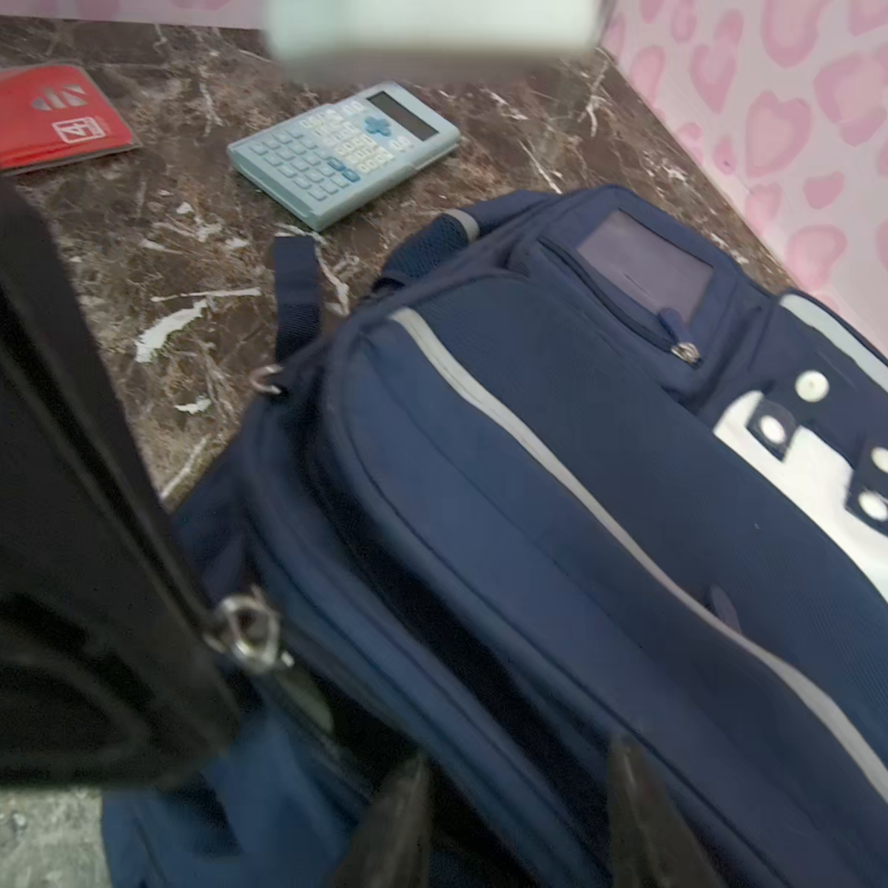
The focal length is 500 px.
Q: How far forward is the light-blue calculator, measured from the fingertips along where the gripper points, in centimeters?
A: 35.8 centimetres
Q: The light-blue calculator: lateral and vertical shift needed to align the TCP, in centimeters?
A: left: 12.1 centimetres; up: 10.5 centimetres
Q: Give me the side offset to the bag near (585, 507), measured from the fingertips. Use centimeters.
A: right: 2.2 centimetres
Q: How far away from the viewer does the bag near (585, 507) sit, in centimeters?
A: 15.5 centimetres
